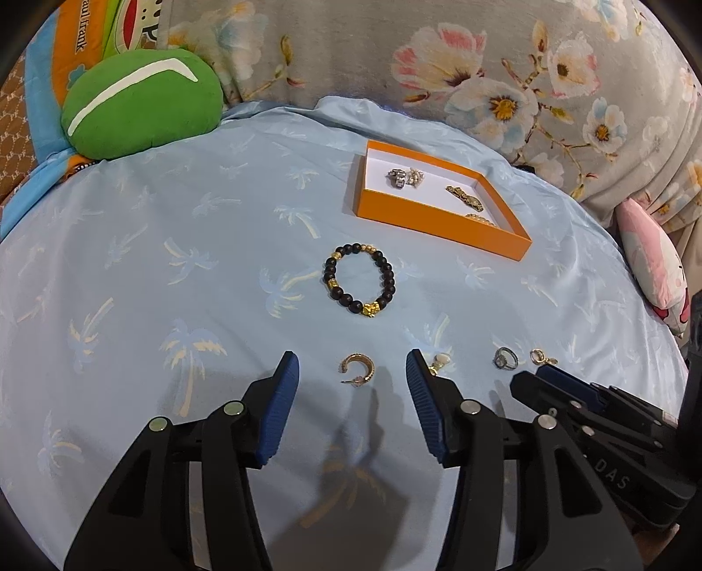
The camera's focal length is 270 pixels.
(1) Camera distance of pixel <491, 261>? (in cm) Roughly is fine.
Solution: 26 centimeters
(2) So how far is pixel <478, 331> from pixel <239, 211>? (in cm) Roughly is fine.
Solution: 23 centimeters
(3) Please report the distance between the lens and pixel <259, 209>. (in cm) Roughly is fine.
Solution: 24 centimeters
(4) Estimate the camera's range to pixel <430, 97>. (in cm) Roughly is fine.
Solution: 45 centimeters
